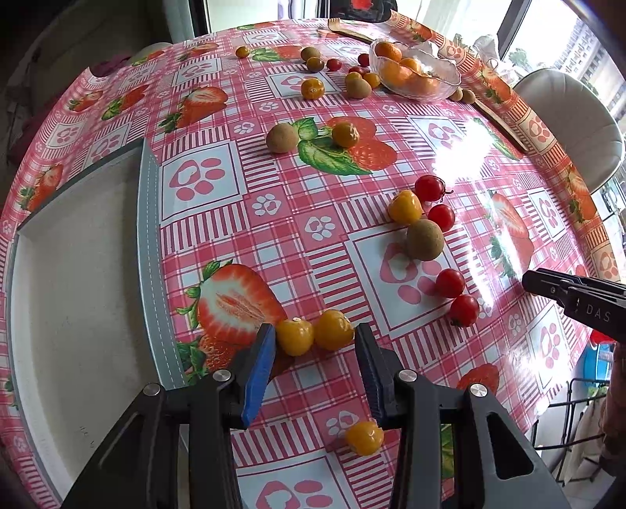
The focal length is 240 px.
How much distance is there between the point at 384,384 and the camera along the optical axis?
7.1 centimetres

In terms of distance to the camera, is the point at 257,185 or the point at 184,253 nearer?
the point at 184,253

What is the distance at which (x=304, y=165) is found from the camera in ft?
0.574

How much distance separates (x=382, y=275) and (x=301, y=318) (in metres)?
0.057

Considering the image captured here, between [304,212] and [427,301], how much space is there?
10.2 cm

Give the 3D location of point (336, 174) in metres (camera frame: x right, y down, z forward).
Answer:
(0.016, -0.070, 0.173)

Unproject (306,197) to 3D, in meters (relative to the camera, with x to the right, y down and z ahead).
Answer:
(-0.006, -0.049, 0.164)

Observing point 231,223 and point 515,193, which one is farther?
point 515,193

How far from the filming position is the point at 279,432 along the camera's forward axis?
0.374 feet

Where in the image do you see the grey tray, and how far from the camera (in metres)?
(151, 274), 0.116 metres

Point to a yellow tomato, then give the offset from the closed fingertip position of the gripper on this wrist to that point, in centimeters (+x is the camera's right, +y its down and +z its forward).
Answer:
[405, 206], offset (6.0, -7.5, 1.8)

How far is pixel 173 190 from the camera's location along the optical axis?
0.160 metres

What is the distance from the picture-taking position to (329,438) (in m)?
0.115

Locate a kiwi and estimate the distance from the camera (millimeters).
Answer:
(425, 240), 138 millimeters

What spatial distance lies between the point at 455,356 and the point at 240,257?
0.156 meters

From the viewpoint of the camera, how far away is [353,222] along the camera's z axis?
0.160 metres

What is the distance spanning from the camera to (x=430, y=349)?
0.135 meters

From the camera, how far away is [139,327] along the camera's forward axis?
0.401ft

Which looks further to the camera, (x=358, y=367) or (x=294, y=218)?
(x=294, y=218)

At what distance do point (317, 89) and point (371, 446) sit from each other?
28.8cm
